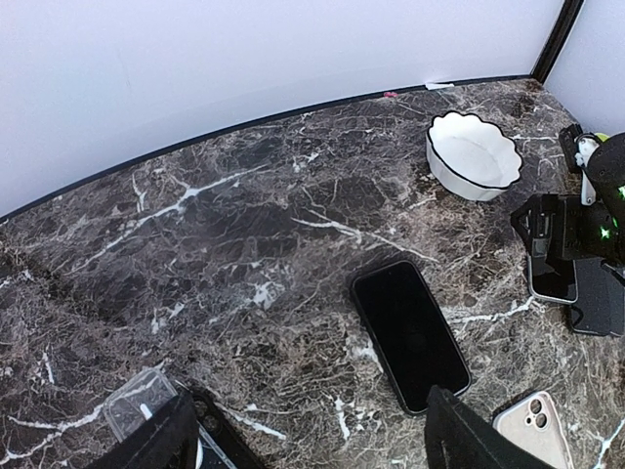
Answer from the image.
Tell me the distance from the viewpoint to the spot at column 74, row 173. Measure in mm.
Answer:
About 415 mm
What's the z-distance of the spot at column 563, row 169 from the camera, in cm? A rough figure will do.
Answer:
About 43 cm
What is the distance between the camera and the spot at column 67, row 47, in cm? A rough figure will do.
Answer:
About 28 cm
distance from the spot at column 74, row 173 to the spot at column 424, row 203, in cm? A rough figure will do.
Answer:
About 49 cm
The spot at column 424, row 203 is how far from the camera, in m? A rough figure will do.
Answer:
About 0.39 m
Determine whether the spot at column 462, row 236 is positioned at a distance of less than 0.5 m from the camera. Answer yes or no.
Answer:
Yes
